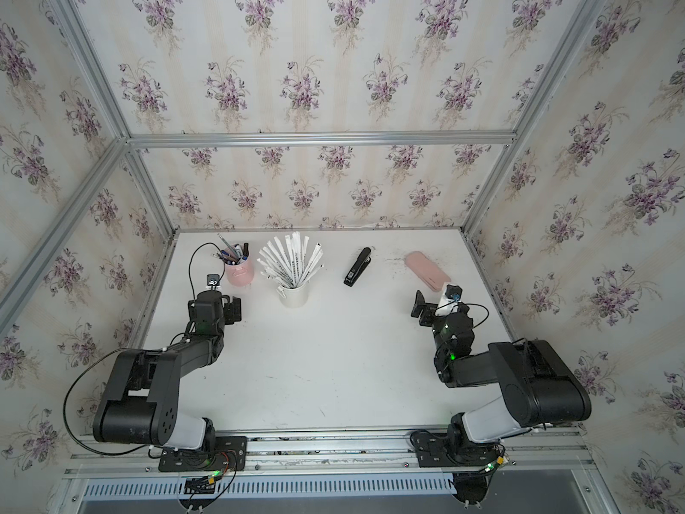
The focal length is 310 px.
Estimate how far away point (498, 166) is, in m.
1.045
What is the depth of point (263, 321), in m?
0.995
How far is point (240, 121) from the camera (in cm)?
95.4
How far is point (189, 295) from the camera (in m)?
0.724
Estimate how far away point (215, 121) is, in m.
0.942
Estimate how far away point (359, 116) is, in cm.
94.6
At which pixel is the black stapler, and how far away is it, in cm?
(350, 279), 105.6 cm
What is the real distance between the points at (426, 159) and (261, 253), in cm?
64.4
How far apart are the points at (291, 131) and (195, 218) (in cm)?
52.6
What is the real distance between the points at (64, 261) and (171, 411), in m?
0.520
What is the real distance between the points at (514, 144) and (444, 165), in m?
0.205
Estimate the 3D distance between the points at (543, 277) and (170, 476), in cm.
110.7
